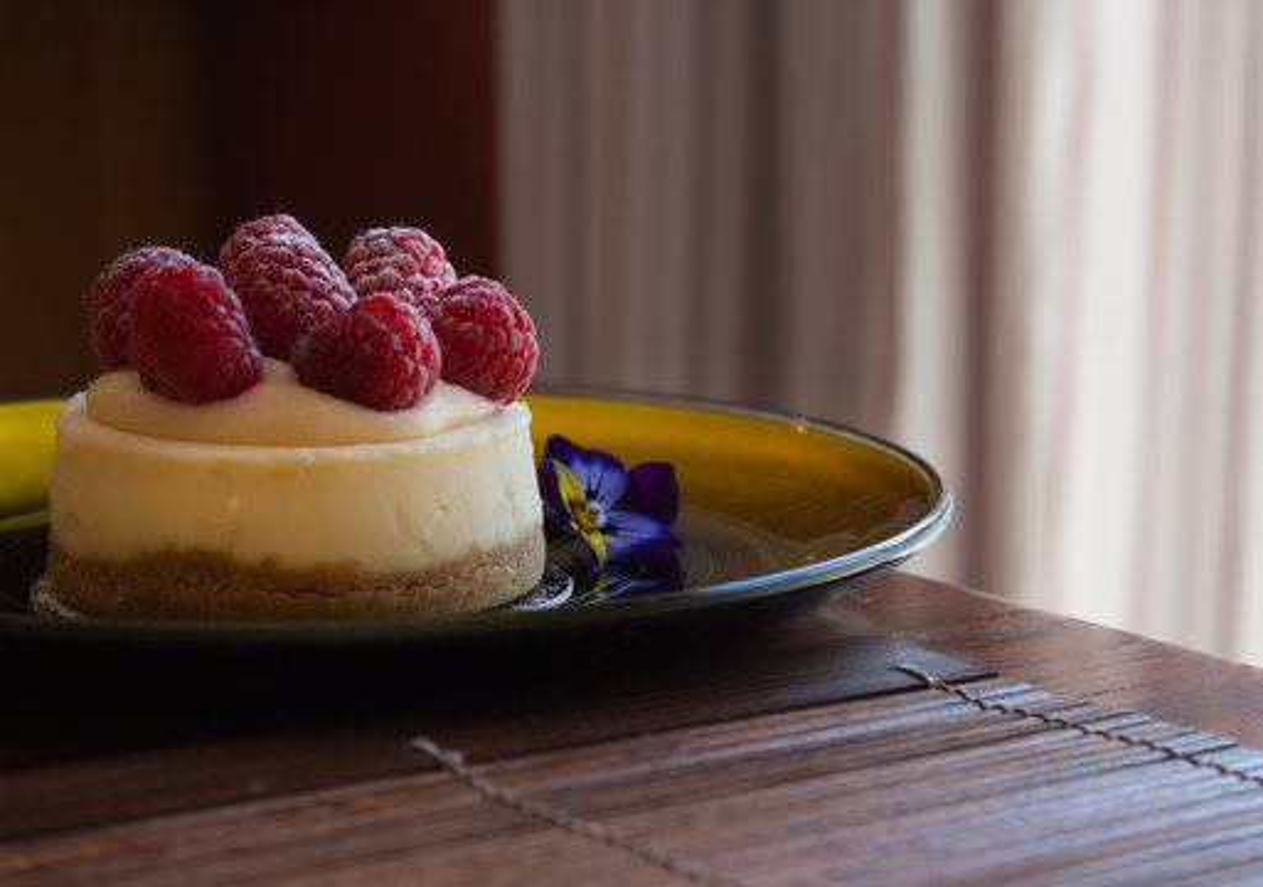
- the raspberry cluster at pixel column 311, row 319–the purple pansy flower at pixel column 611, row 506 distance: 6.5 centimeters
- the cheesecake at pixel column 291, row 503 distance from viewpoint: 38.7 centimeters
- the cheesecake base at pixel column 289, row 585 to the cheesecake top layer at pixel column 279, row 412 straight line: 2.6 centimeters
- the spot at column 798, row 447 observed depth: 45.8 centimeters
